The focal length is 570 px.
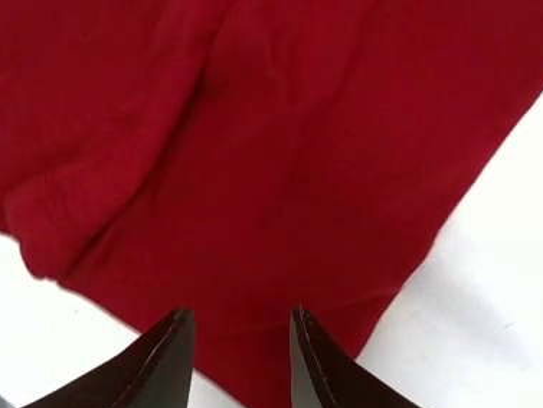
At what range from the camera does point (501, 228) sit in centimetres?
21.6

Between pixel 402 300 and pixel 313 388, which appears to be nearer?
pixel 313 388

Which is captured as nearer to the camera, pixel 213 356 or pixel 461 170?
pixel 461 170

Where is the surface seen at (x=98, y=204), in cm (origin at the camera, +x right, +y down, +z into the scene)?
(-7.0, 0.0, 22.8)

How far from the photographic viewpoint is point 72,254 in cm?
23.2

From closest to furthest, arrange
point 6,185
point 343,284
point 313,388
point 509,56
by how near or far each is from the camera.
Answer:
1. point 313,388
2. point 509,56
3. point 343,284
4. point 6,185

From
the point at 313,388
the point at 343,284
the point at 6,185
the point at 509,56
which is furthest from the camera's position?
the point at 6,185

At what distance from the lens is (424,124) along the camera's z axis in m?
0.209

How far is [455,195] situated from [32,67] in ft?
0.589

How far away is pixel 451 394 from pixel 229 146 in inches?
5.40

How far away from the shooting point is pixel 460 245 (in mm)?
220

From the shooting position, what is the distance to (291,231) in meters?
0.226

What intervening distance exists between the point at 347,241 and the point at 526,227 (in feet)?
0.221

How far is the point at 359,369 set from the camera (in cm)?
9.9

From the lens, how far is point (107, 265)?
0.802ft

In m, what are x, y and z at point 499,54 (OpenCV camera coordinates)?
(0.078, -0.051, 0.198)

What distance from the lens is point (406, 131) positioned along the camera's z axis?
21.0cm

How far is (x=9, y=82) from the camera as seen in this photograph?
0.244 metres

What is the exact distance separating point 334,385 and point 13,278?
0.727 ft

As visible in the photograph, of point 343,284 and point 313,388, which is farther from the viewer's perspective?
point 343,284

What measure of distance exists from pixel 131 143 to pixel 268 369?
11.0cm

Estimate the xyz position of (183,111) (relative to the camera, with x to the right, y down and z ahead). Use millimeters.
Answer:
(-35, -36, 226)

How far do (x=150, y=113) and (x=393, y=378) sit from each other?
14.8cm
